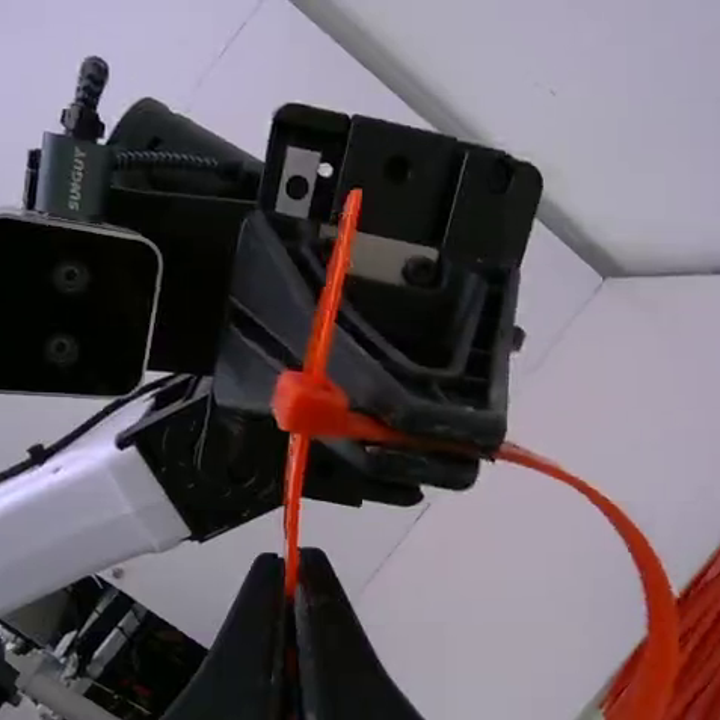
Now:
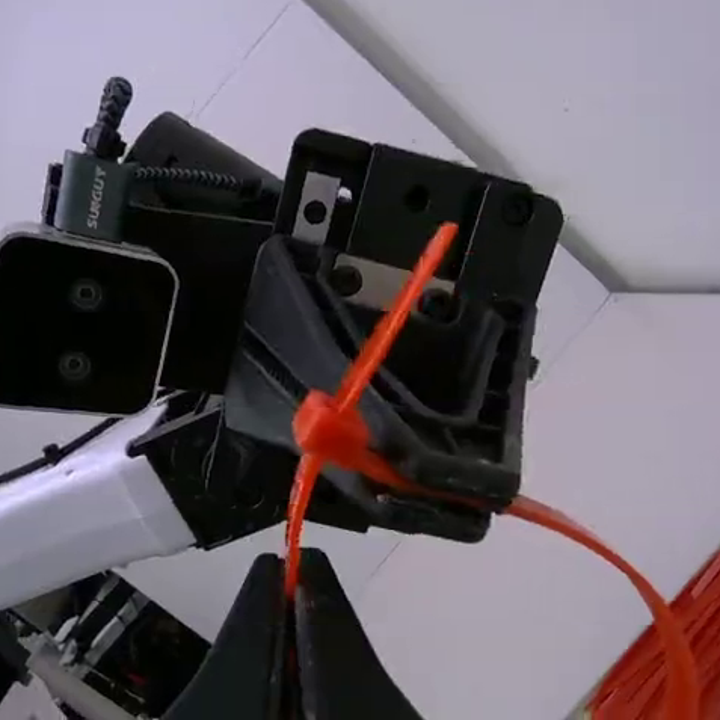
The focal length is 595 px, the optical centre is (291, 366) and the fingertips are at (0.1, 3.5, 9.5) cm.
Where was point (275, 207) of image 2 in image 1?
[257, 186]
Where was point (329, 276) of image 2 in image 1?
[314, 249]
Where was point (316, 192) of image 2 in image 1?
[297, 167]
